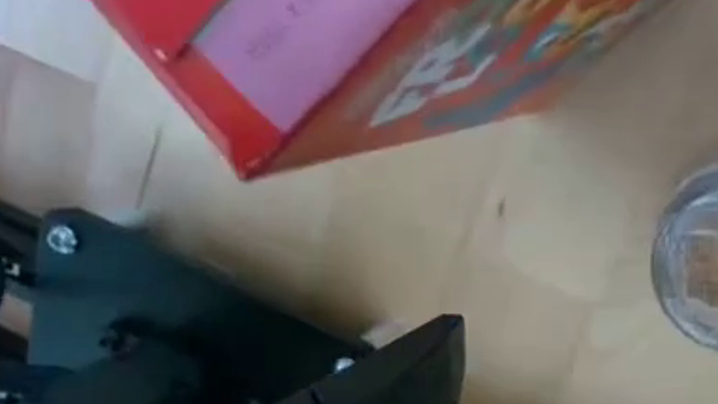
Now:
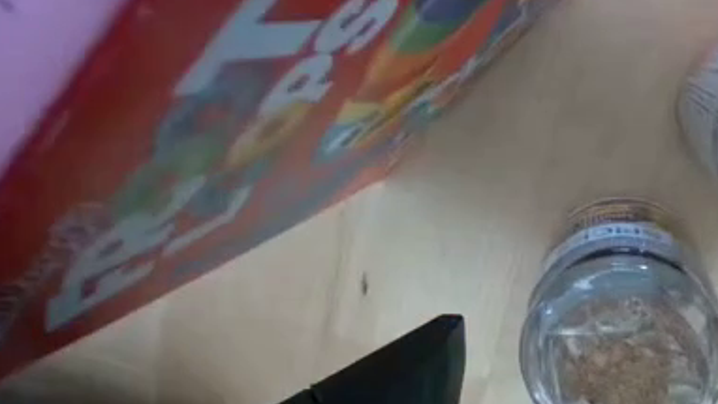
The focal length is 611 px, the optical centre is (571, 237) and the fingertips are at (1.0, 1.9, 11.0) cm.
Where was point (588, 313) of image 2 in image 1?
out of view
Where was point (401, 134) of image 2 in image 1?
[568, 62]
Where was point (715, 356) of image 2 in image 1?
out of view
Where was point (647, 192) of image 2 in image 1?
out of view
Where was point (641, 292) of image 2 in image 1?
out of view
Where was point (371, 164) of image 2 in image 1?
[541, 85]
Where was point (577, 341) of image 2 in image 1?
[706, 242]
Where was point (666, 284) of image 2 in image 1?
out of view
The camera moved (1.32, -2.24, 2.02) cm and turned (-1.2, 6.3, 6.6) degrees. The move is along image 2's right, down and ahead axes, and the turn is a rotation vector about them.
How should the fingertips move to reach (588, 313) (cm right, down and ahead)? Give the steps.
Same point in image 1: out of view, so can't triangulate
Depth ~ 10.7 cm
Right of the camera = (x - centre x) * depth / focal length = (588 - 571) * 10.7 / 611 = 0.3 cm
Down from the camera = (y - centre y) * depth / focal length = (313 - 237) * 10.7 / 611 = 1.3 cm
Offset = (right, down, depth) - fingertips = (0.3, 1.3, 10.7) - (1.0, 1.9, 11.0) = (-0.7, -0.6, -0.3) cm
Would the fingertips close on that exact spot? yes
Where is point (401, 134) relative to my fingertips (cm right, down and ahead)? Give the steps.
Same point in image 1: (568, 62)
Lens distortion: small
With the camera's turn undone = (568, 62) rotated by (1.2, -6.3, -6.6) degrees = (479, 52)
Shift in y = 52 - 134 = -82 px
Pixels from centre = 52 - 237 = -185 px
Depth = (focal length * move down - pixels from centre * move ahead) / shift = (611 * (-2.24) - (-185) * 2.02) / (-82) = (-1368.64 - (-373.7)) / (-82) = -994.94 / (-82) = 12.1 cm
Right of the camera = (x - centre x) * depth / focal length = (401 - 571) * 12.1 / 611 = -3.4 cm
Down from the camera = (y - centre y) * depth / focal length = (134 - 237) * 12.1 / 611 = -2.0 cm
Offset = (right, down, depth) - fingertips = (-3.4, -2.0, 12.1) - (1.0, 1.9, 11.0) = (-4.4, -3.9, 1.1) cm
Would the fingertips close on that exact spot? no
